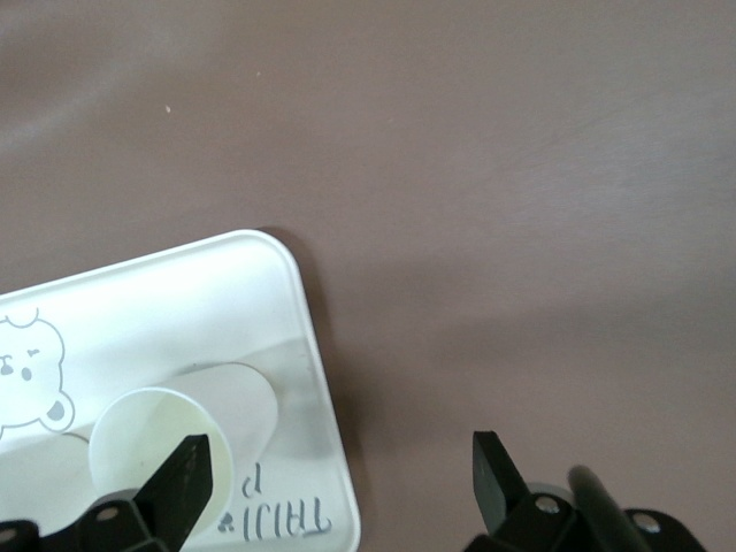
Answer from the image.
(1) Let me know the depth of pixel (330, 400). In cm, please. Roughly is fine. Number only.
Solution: 27
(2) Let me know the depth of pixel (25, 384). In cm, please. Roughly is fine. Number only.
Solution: 32
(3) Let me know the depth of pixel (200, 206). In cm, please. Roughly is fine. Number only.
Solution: 29
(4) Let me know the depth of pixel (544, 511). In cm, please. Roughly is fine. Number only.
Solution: 10
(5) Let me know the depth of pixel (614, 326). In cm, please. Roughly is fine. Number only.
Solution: 25
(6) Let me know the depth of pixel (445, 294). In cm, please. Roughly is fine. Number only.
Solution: 26
